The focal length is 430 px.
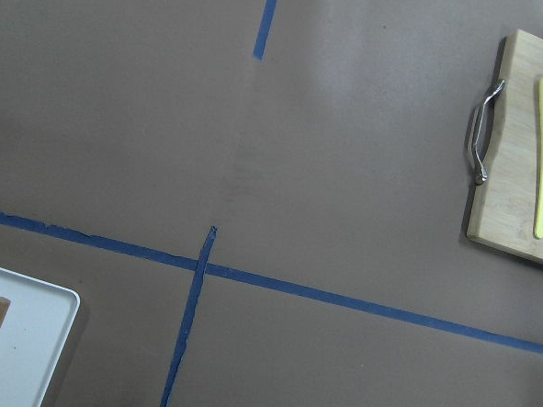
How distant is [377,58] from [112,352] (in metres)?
0.38

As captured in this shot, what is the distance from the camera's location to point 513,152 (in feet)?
1.48

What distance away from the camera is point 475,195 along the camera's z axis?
17.56 inches

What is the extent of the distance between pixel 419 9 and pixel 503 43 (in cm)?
10.7

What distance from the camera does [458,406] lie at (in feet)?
1.37

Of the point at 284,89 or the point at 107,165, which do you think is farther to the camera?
the point at 284,89

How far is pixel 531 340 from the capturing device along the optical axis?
0.44 m

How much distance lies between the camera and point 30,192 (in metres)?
0.35

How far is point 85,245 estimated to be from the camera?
0.36m

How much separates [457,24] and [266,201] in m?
0.29

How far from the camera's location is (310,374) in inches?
15.30

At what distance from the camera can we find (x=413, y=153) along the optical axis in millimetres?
439

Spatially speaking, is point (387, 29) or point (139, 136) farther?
point (387, 29)

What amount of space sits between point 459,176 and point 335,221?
5.76 inches

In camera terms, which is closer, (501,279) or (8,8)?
(8,8)

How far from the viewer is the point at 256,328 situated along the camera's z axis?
1.256 ft

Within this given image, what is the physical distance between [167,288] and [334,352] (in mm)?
165

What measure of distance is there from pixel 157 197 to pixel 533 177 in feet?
1.26

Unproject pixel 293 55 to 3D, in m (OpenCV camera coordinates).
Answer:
(0.022, -0.145, 0.422)

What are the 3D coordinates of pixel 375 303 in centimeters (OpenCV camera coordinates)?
(10.0, 9.6, 41.0)

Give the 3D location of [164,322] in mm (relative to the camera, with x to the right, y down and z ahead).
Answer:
(-93, 102, 366)
